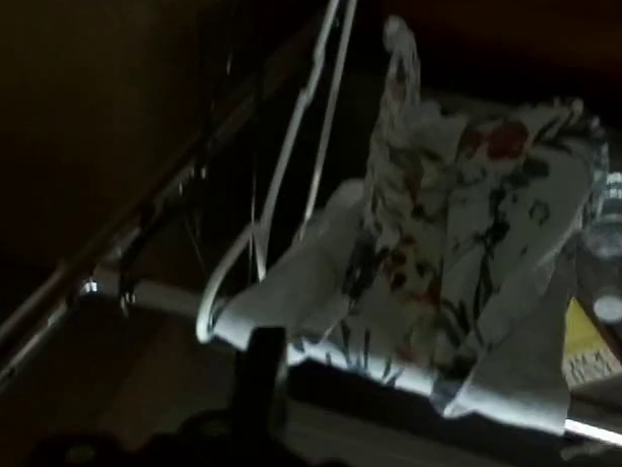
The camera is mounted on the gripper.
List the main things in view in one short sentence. A white floral cloth, a white hanger-like loop, metal rails, a clear container and a yellow-and-white item are in view.
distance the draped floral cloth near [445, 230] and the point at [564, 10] 0.706 m.
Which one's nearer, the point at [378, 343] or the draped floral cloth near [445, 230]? The point at [378, 343].
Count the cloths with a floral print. One
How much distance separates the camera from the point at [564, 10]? 1.078 m.
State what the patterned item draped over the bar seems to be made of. Fabric
